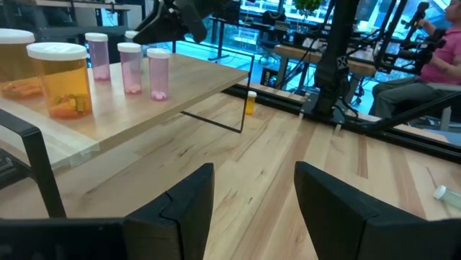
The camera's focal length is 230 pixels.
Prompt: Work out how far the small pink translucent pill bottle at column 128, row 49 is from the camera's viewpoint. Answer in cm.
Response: 28.2 centimeters.

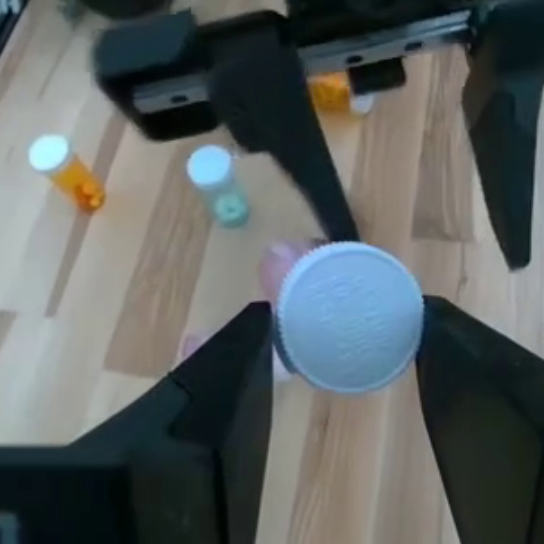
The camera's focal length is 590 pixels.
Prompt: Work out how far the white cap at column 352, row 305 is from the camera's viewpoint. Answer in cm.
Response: 9.6 centimeters.

